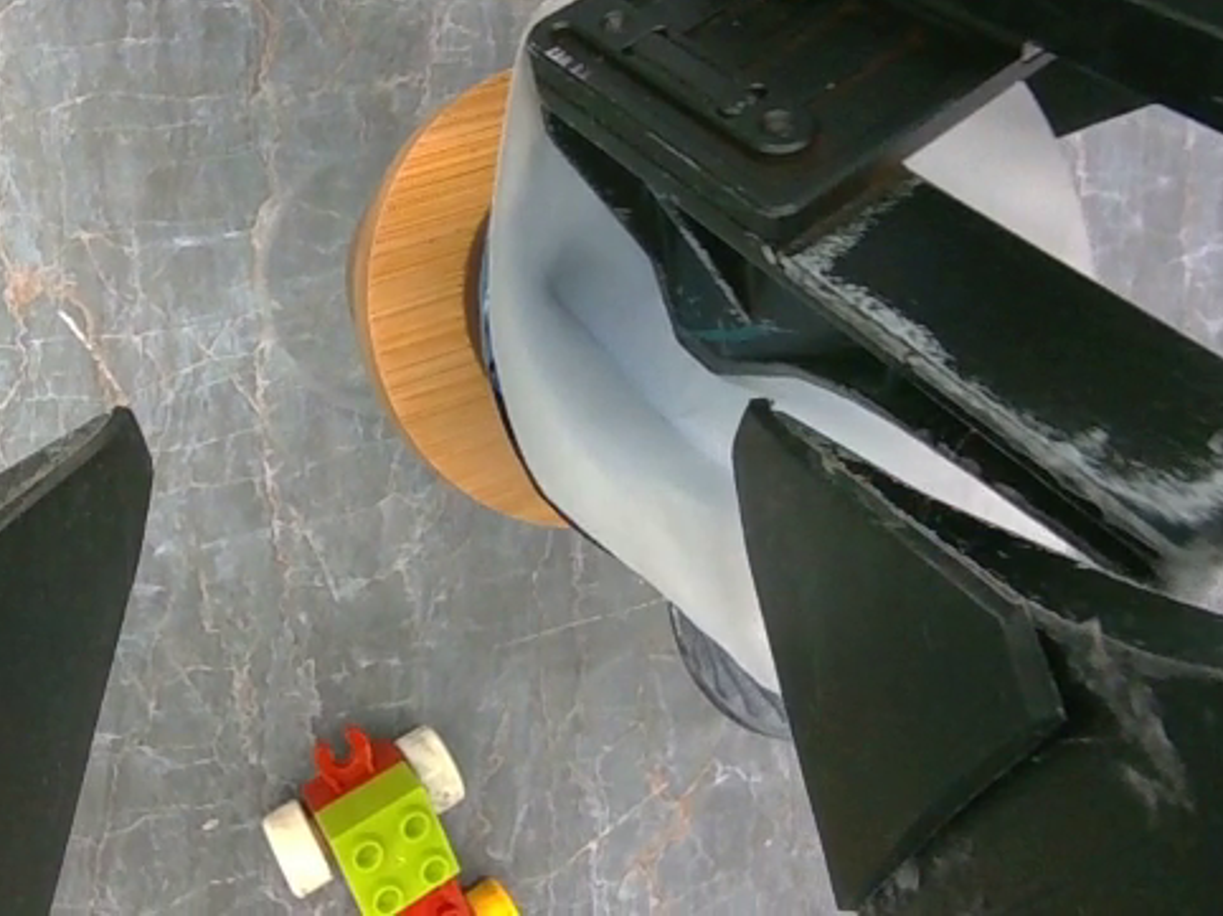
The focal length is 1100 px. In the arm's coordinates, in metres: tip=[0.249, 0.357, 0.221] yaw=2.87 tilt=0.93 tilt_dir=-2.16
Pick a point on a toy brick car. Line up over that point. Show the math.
Toy brick car: pixel (364, 820)
Spot straight below the gripper: (189, 353)
Gap right in the image ≈ 0.042 m
Gap up in the image ≈ -0.138 m
Image right, in the arm's axes = (cos(yaw), sin(yaw)) = (cos(2.87), sin(2.87)) = (-0.963, 0.268)
Image up, in the arm's axes = (-sin(yaw), cos(yaw)) = (-0.268, -0.963)
Move = gap right × image right + gap up × image up = 0.042 × (-0.963, 0.268) + (-0.138) × (-0.268, -0.963) = (-0.003, 0.144) m
Goal = tip + move = (0.249, 0.357) + (-0.003, 0.144) = (0.246, 0.501) m
Length of the move = √((-0.003)² + 0.144²) = 0.144 m
Already lined up (within 0.02 m)? 0.144 ≥ 0.02, so no
